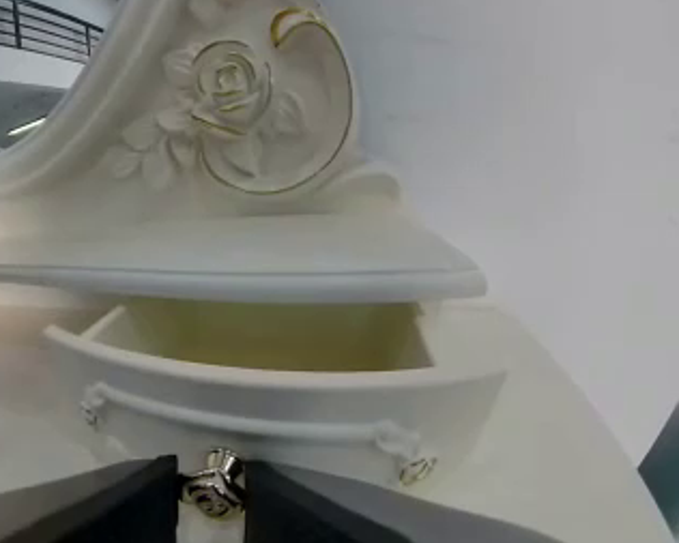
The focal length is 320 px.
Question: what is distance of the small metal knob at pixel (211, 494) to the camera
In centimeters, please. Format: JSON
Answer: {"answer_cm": 8.4}

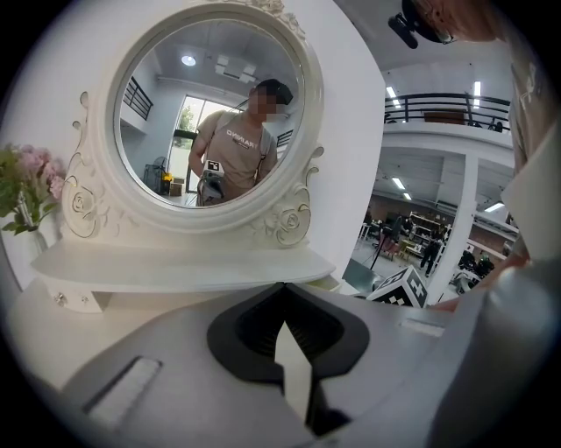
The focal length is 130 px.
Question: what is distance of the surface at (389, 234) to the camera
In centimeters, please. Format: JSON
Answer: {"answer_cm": 259.5}

